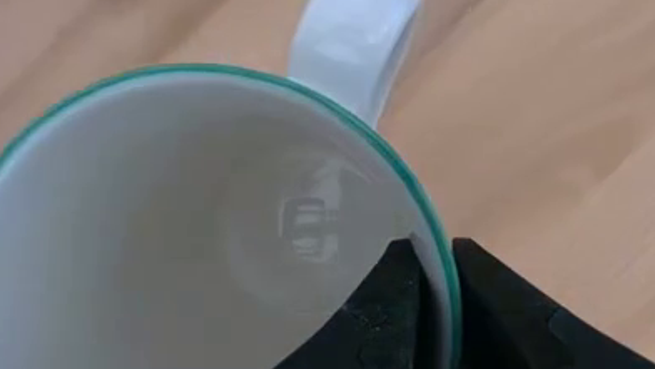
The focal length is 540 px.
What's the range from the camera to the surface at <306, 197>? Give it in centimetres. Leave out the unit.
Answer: 13.9
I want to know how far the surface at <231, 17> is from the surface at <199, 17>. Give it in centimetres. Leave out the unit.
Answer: 1.7
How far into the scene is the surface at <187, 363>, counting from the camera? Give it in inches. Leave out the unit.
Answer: 5.1
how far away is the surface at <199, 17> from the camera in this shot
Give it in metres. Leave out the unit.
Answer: 0.297
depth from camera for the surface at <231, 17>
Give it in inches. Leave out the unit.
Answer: 11.6
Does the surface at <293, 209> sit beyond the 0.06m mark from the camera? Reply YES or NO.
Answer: YES.
